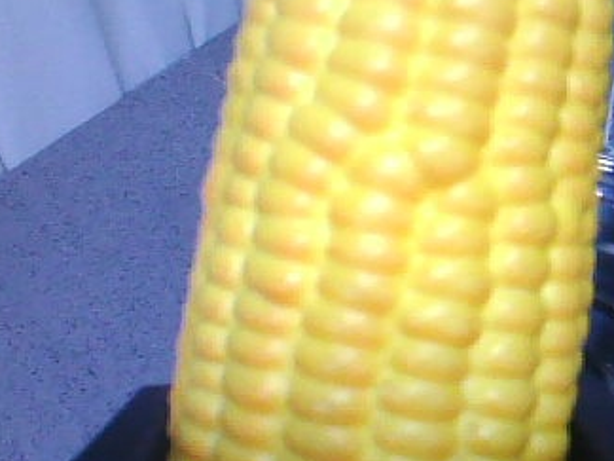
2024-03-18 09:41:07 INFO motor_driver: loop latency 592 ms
Would the spot at pixel <108, 90> be more than 20 inches from the camera in this shot? Yes or no? -> Yes.
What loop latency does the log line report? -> The log line reports a loop latency of 592 ms.
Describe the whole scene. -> A yellow ear of corn fills much of the view, close to the camera and running off the top and bottom of the picture. Behind it is a speckled, bluish-grey surface, with something pale and folded like a curtain in the upper left. Dark shapes show at the lower left and along the right edge.
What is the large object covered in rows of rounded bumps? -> An ear of corn
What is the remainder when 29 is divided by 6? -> The remainder is 5.
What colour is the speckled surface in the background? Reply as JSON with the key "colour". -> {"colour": "bluish-grey"}
